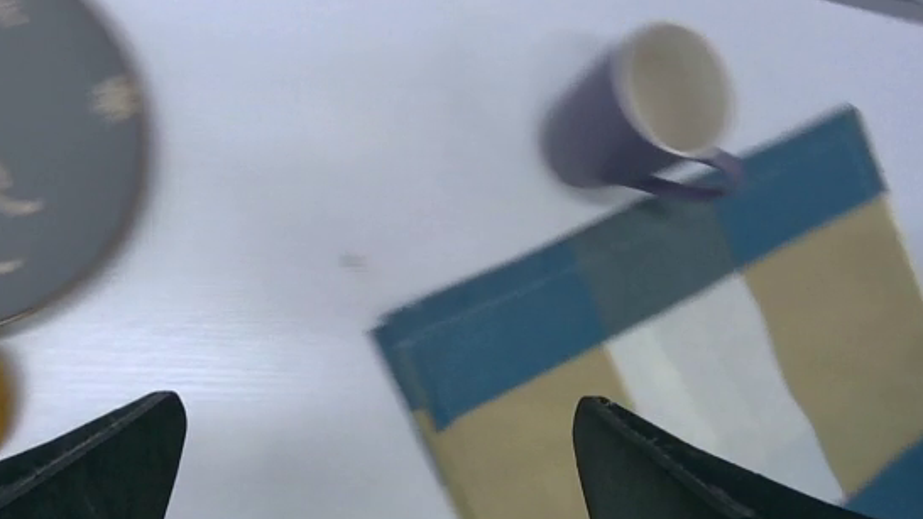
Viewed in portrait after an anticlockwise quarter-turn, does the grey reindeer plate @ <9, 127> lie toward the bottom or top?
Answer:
bottom
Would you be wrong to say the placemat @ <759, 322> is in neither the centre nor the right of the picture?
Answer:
yes
